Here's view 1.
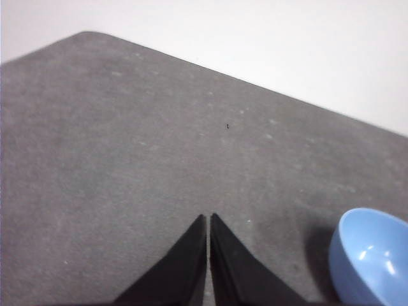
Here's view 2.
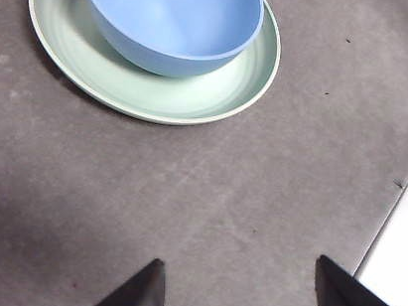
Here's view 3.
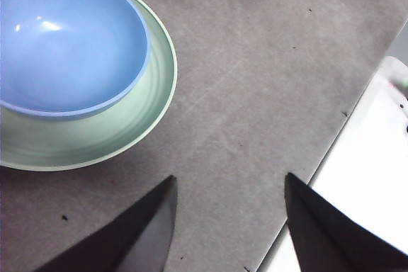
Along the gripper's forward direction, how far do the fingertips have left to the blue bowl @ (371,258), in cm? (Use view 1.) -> ~14.0cm
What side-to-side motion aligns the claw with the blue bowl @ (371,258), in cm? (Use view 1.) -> 16.8cm to the right
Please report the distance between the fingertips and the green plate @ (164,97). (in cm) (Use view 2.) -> ~25.5cm
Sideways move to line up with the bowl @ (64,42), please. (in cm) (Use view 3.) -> 14.8cm to the left
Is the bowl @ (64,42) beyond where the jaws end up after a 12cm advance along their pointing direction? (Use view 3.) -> Yes
